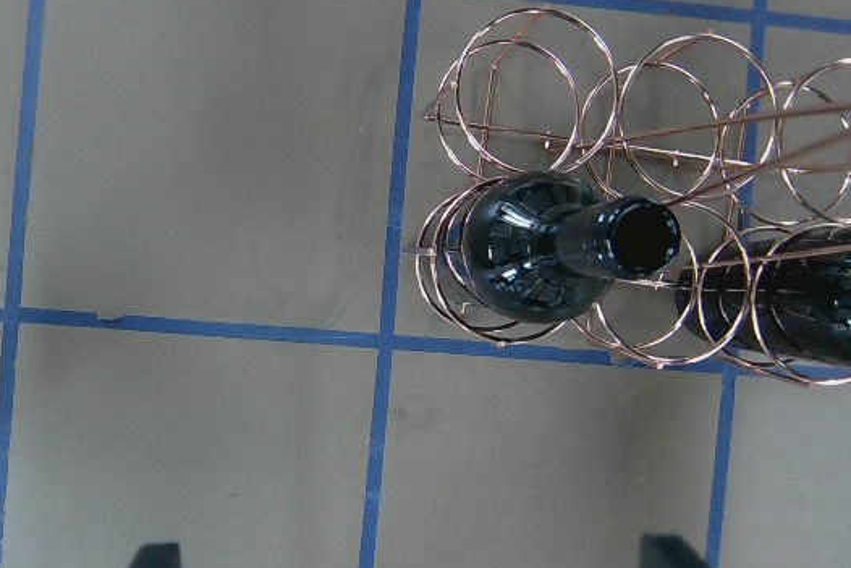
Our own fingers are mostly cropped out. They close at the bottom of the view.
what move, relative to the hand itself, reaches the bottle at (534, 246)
66 mm right, then 53 mm up, then 168 mm forward
